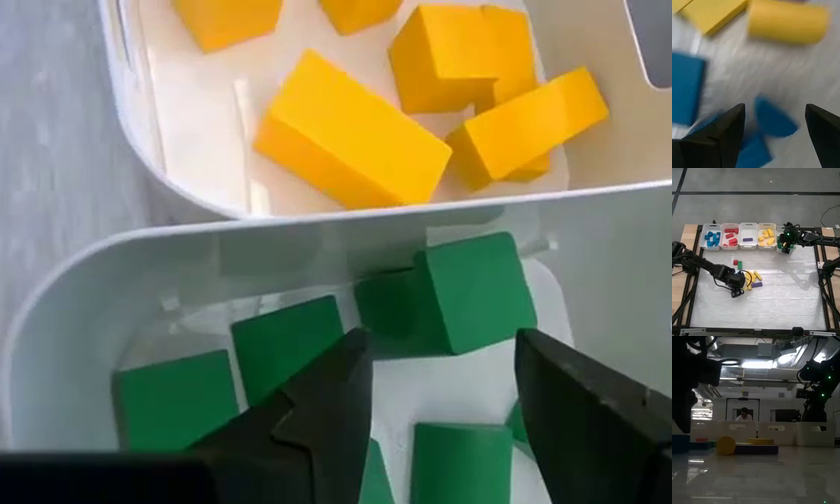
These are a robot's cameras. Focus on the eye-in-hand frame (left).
Input: right of the claw: the green bin @ column 97, row 291?
Output: no
Input: Up or down in the image to point at the green bin @ column 97, row 291?
Output: up
